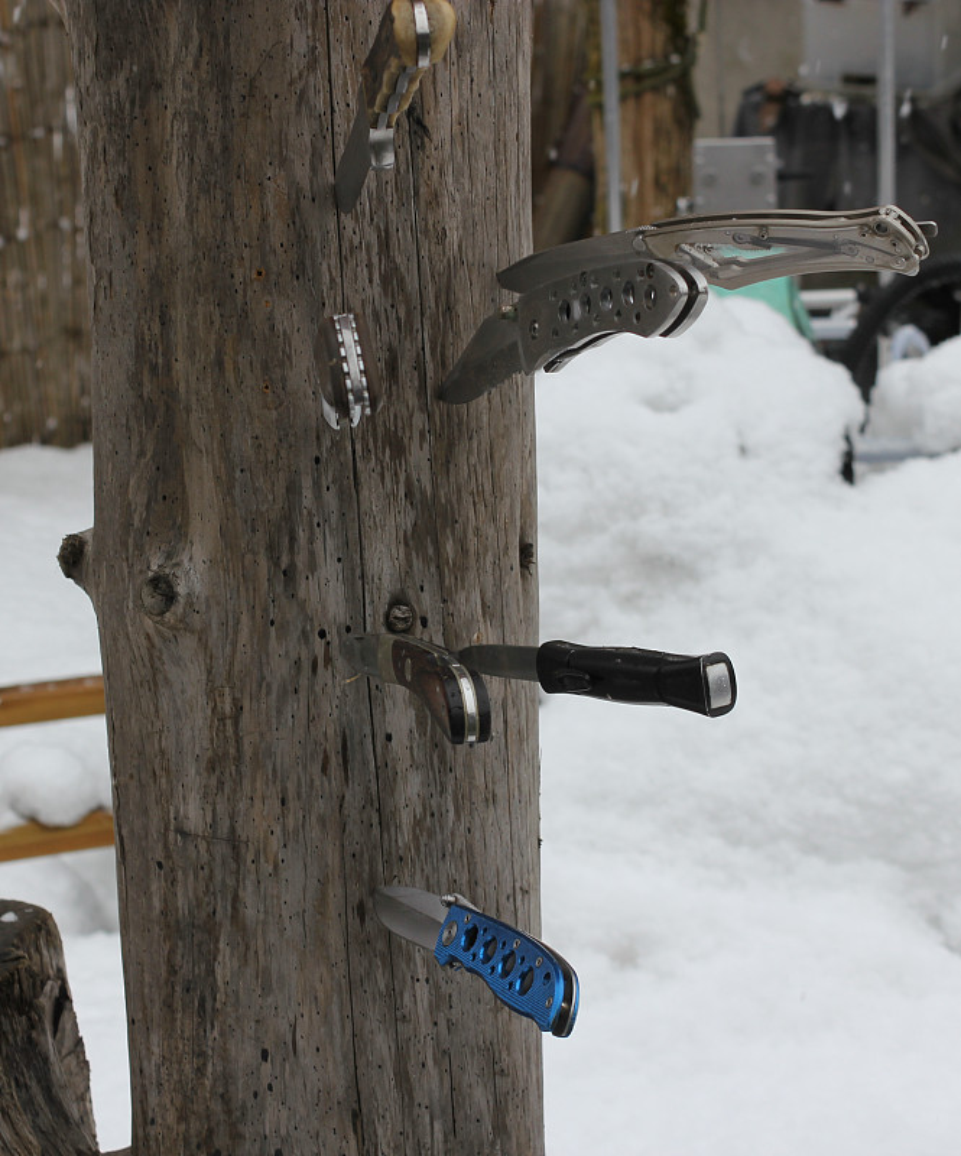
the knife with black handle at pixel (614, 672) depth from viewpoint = 1027 millimetres
